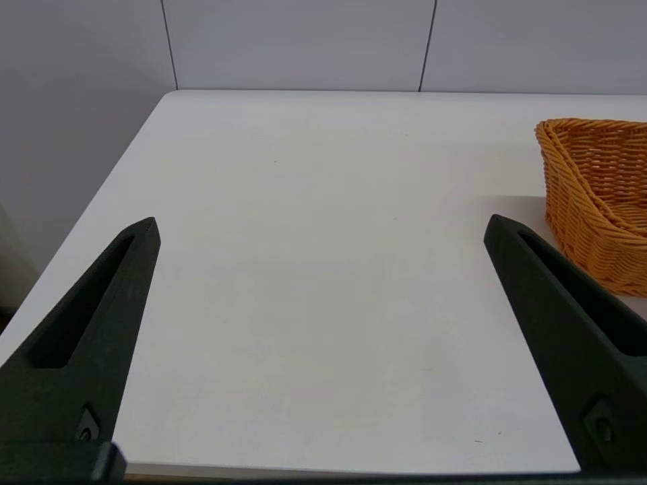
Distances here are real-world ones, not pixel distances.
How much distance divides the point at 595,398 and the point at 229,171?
18.86 inches

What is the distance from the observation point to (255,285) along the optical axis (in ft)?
1.250

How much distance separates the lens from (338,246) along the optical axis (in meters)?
0.425

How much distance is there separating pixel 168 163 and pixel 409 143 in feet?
1.036

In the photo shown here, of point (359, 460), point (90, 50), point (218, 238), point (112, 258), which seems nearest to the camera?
point (112, 258)

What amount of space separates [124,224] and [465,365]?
1.130 feet

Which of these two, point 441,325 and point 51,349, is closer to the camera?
point 51,349

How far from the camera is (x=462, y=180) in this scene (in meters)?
0.529

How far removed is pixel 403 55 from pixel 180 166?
1.291 feet

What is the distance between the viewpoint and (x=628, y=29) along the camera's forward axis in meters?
0.676

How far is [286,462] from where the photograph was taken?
0.880ft

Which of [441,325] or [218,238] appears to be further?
[218,238]

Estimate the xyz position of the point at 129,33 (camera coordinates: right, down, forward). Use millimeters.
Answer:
(-296, -319, 645)

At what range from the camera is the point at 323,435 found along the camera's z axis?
283 mm

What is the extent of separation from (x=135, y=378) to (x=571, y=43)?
2.478 ft

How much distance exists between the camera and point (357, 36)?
664 millimetres

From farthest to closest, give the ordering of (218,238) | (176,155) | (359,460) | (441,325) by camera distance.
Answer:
(176,155) > (218,238) > (441,325) > (359,460)

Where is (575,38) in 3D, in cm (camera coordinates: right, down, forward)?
(37.9, -30.9, 68.0)

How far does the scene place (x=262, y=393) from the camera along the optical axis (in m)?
0.303

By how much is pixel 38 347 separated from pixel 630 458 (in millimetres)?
102

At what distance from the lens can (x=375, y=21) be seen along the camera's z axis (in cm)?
65.0

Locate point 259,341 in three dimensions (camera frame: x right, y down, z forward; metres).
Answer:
(-0.050, 0.078, 0.336)

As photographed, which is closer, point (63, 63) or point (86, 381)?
point (86, 381)
